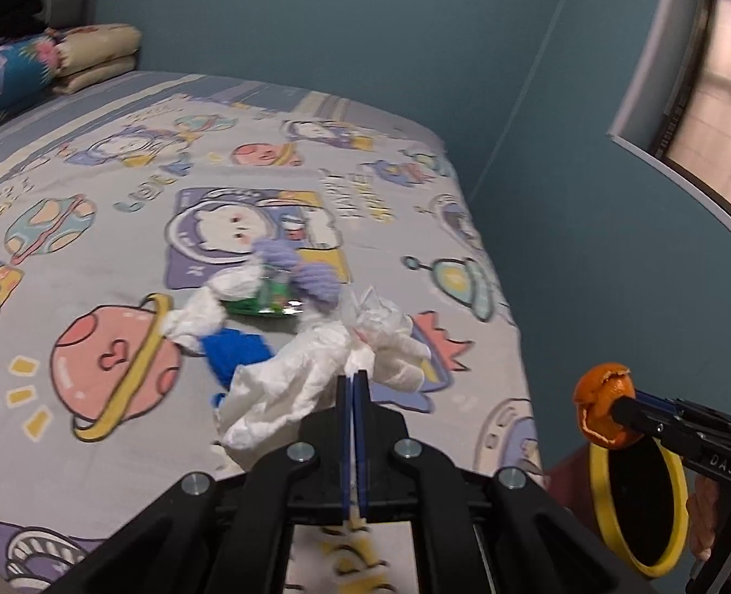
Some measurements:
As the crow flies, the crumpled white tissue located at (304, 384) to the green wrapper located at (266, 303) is 23 centimeters.
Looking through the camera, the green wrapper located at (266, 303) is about 35 centimeters away.
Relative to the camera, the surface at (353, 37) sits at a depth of 125 centimeters.
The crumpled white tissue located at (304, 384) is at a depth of 13 centimeters.
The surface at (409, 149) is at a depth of 99 centimeters.
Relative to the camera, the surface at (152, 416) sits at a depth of 24 centimeters.
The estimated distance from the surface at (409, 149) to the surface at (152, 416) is 101 centimeters.
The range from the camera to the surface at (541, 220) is 105 centimeters.
